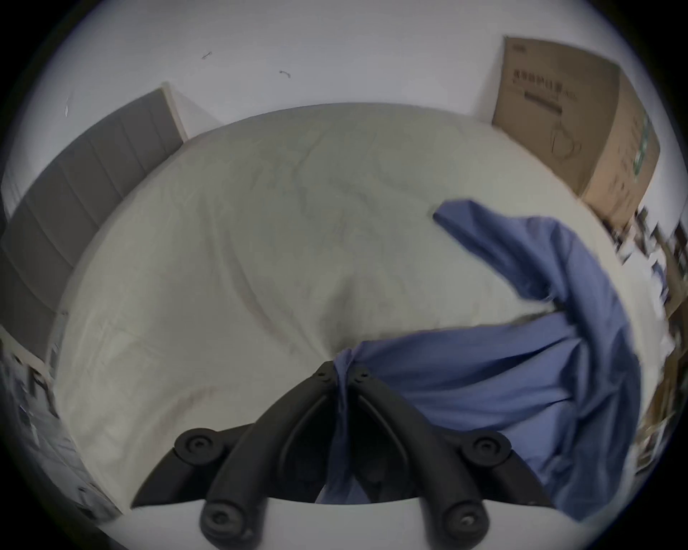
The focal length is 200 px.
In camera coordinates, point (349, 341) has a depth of 13 centimeters.
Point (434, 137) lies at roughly 37 centimeters from the camera.
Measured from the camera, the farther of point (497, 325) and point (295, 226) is point (295, 226).
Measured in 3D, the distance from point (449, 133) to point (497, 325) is 52 centimeters.
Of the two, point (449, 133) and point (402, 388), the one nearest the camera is point (402, 388).
